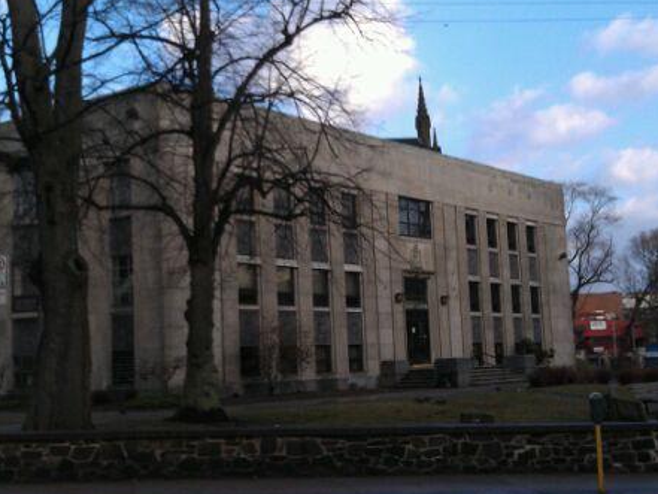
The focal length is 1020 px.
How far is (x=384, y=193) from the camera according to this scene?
2013 inches

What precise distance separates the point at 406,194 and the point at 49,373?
3538cm

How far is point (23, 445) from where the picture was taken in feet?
55.5

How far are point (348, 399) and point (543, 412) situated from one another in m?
11.4

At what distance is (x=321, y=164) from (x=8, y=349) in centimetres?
1563

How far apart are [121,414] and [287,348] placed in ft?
36.7

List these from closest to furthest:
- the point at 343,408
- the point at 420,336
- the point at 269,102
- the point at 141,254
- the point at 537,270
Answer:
the point at 269,102 < the point at 343,408 < the point at 141,254 < the point at 420,336 < the point at 537,270

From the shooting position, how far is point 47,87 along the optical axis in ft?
65.7

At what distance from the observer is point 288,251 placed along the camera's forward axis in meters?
44.6

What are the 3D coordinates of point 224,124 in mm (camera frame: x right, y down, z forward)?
(-2436, -2853, 23667)

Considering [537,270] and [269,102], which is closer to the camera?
[269,102]

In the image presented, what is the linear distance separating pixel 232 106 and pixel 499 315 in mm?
39848

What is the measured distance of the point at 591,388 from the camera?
35824 mm

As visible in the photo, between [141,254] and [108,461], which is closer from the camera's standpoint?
[108,461]

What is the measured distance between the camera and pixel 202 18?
22.4 metres

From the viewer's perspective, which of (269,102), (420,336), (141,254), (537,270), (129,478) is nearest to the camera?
(129,478)

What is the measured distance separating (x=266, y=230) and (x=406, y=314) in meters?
11.6

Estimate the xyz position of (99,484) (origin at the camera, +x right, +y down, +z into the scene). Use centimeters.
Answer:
(-375, 387, 1666)

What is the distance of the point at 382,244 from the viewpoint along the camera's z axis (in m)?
50.8

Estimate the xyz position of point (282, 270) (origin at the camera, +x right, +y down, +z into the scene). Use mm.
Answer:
(-2040, 1046, 44902)

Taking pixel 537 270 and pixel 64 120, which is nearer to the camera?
pixel 64 120

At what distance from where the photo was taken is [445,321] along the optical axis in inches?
2151

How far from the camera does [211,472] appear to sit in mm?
17369
